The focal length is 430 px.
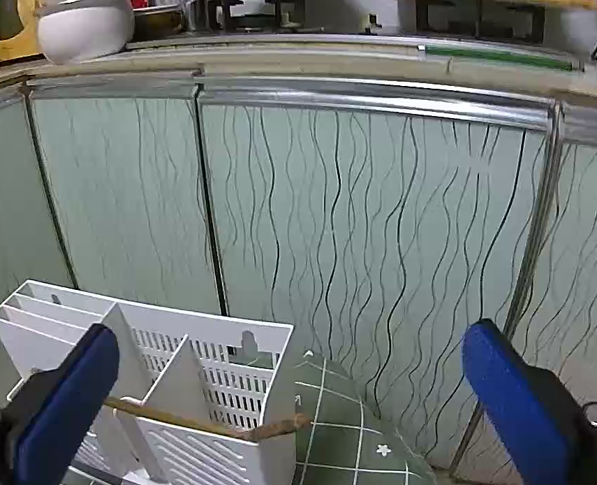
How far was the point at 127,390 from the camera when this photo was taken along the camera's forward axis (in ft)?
1.040

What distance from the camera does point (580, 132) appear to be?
0.355m

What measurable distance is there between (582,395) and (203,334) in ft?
1.758

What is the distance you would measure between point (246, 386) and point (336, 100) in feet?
1.064

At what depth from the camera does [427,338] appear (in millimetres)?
575

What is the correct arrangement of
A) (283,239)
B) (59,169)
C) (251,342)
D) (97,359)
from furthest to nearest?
(59,169) > (283,239) > (251,342) > (97,359)

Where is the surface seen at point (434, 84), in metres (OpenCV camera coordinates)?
(0.144, -0.164, 0.414)

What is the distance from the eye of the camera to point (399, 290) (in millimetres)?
557

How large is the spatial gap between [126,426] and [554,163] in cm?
44.8

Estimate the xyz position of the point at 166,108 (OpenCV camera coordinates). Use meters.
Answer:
(-0.190, -0.191, 0.577)

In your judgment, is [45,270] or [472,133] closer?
[472,133]

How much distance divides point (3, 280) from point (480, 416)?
94.0 centimetres

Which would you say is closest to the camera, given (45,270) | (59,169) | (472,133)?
(472,133)

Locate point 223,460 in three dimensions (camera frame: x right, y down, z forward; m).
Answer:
(-0.046, 0.138, 0.243)

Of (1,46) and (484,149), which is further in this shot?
(1,46)

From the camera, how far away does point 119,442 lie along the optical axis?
0.935ft

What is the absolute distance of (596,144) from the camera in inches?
13.86

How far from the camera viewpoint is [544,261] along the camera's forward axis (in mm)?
434

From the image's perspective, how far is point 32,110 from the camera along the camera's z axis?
28.44 inches

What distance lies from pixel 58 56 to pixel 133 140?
0.234 metres

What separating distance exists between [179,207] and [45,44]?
1.322ft

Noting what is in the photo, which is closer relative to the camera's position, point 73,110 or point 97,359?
point 97,359

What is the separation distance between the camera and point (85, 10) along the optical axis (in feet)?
1.904
